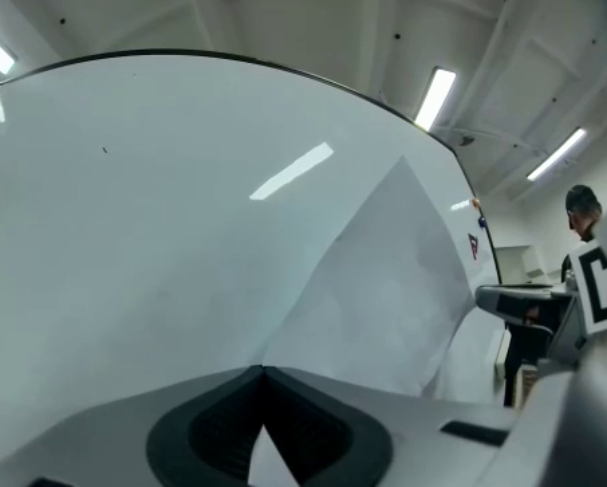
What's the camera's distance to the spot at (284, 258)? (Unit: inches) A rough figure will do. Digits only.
7
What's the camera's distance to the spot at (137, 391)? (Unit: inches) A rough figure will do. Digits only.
4
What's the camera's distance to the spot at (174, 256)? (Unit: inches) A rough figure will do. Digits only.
6
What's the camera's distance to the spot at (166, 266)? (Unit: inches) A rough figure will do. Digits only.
5
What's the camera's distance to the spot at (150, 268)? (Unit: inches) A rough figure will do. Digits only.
5
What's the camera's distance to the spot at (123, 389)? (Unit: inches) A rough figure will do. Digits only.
3
